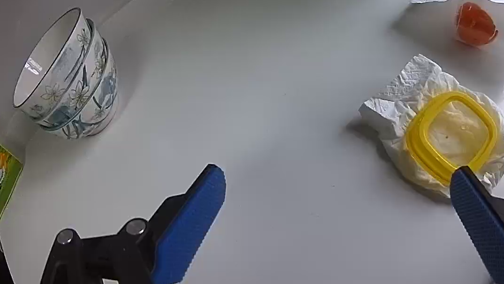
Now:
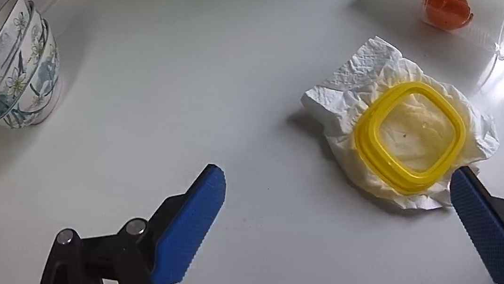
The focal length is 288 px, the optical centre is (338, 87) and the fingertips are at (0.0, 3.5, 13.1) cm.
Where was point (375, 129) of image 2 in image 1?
[424, 132]
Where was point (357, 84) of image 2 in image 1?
[406, 95]
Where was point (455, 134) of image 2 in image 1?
[488, 134]
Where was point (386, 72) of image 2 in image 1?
[430, 84]
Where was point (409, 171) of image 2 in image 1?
[454, 165]
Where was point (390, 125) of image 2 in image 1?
[434, 128]
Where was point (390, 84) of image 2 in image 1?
[433, 94]
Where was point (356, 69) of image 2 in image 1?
[405, 82]
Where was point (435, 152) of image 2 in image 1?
[471, 150]
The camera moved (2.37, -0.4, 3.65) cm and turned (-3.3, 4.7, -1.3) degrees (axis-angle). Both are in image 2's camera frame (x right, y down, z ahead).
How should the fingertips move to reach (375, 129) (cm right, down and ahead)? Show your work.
Same point in image 1: (424, 132)
Lens distortion: too large to triangulate
Estimated depth ≈ 17.9 cm
Right of the camera = (x - centre x) × depth / focal length = (375 - 338) × 17.9 / 288 = 2.3 cm
Down from the camera = (y - centre y) × depth / focal length = (129 - 87) × 17.9 / 288 = 2.6 cm
Offset = (right, down, depth) - fingertips = (2.3, 2.6, 17.9) - (0.0, 3.5, 13.1) = (2.3, -0.9, 4.8) cm
Between the fingers? no
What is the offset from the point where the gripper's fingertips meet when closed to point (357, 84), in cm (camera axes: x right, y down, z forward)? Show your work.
Same point in image 1: (406, 95)
Lens distortion: too large to triangulate
Estimated depth ≈ 19.7 cm
Right of the camera = (x - centre x) × depth / focal length = (357 - 338) × 19.7 / 288 = 1.3 cm
Down from the camera = (y - centre y) × depth / focal length = (84 - 87) × 19.7 / 288 = -0.2 cm
Offset = (right, down, depth) - fingertips = (1.3, -0.2, 19.7) - (0.0, 3.5, 13.1) = (1.3, -3.7, 6.6) cm
Between the fingers? no
